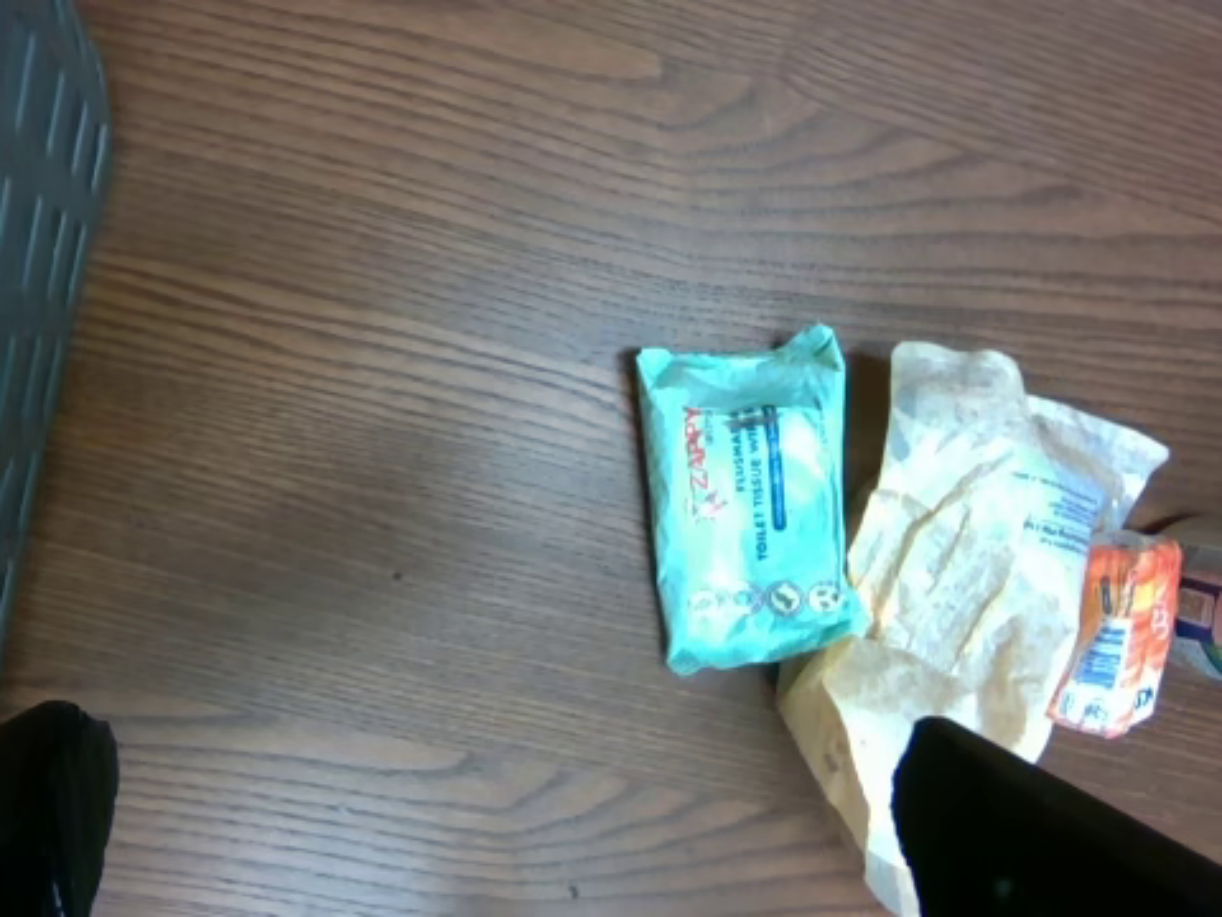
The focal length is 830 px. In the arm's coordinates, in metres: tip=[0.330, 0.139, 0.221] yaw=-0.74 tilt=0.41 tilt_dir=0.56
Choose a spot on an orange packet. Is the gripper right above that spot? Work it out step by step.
Orange packet: pixel (1101, 704)
Spot straight below the gripper: (427, 509)
Offset right in the picture ≈ 0.255 m
Offset up in the picture ≈ -0.070 m
Picture right, in the arm's axes = (cos(yaw), sin(yaw)) = (cos(-0.74), sin(-0.74)) = (0.738, -0.674)
Picture up, in the arm's axes = (-sin(yaw), cos(yaw)) = (0.674, 0.738)
Move = offset right × picture right + offset up × picture up = 0.255 × (0.738, -0.674) + (-0.070) × (0.674, 0.738) = (0.141, -0.224) m
Target = tip + move = (0.330, 0.139) + (0.141, -0.224) = (0.471, -0.085) m
Distance to move = √(0.141² + (-0.224)²) = 0.265 m
Lined up (within 0.02 m)? 0.265 ≥ 0.02, so no
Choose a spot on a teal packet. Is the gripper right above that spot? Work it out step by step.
Teal packet: pixel (739, 408)
Spot straight below the gripper: (427, 509)
Offset right in the picture ≈ 0.114 m
Offset up in the picture ≈ 0.040 m
Picture right, in the arm's axes = (cos(yaw), sin(yaw)) = (cos(-0.74), sin(-0.74)) = (0.738, -0.674)
Picture up, in the arm's axes = (-sin(yaw), cos(yaw)) = (0.674, 0.738)
Move = offset right × picture right + offset up × picture up = 0.114 × (0.738, -0.674) + 0.040 × (0.674, 0.738) = (0.111, -0.047) m
Target = tip + move = (0.330, 0.139) + (0.111, -0.047) = (0.441, 0.092) m
Distance to move = √(0.111² + (-0.047)²) = 0.121 m
Lined up (within 0.02 m)? 0.121 ≥ 0.02, so no
